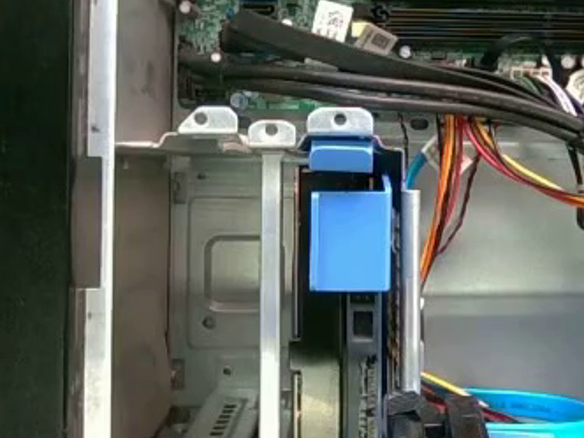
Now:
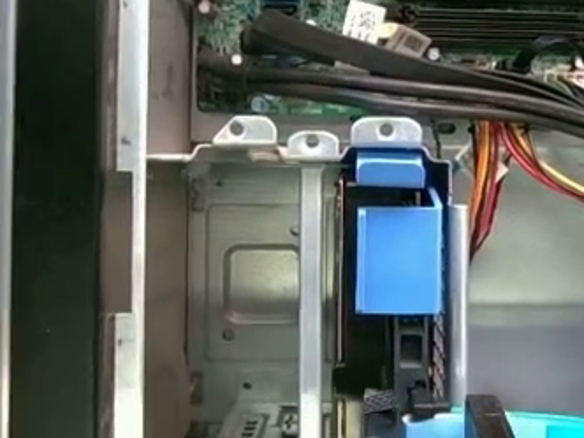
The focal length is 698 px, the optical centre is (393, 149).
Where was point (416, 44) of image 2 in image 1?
[383, 42]
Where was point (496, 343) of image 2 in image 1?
[467, 331]
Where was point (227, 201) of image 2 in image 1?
[209, 194]
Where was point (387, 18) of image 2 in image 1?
[357, 17]
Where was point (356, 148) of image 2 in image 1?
[311, 136]
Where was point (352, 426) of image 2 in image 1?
[308, 399]
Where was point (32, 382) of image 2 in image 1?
[7, 351]
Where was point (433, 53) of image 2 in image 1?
[405, 51]
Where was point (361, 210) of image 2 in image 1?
[314, 193]
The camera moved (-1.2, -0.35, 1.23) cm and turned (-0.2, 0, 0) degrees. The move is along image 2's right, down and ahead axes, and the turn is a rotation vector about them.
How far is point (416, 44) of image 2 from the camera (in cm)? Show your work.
Same point in image 1: (383, 42)
Lens distortion: small
Without the rotation = (383, 42) rotated by (0.2, 0, 0) degrees = (383, 40)
Shift in x = 383 − 416 = -33 px
Pixels from centre = 383 − 393 = -10 px
Depth = (focal length × move right − pixels from centre × move ahead) / shift = (698 × (-1.2) − (-10) × 1.23) / (-33) = (-837.6 − (-12.3)) / (-33) = -825.3 / (-33) = 25.0 cm
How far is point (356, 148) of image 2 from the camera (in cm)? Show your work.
Same point in image 1: (311, 136)
Lens distortion: small
Without the rotation = (311, 136) rotated by (0.2, 0, 0) degrees = (311, 134)
Shift in x = 311 − 356 = -45 px
Pixels from centre = 311 − 393 = -82 px
Depth = (focal length × move right − pixels from centre × move ahead) / shift = (698 × (-1.2) − (-82) × 1.23) / (-45) = (-837.6 − (-100.86)) / (-45) = -736.74 / (-45) = 16.4 cm
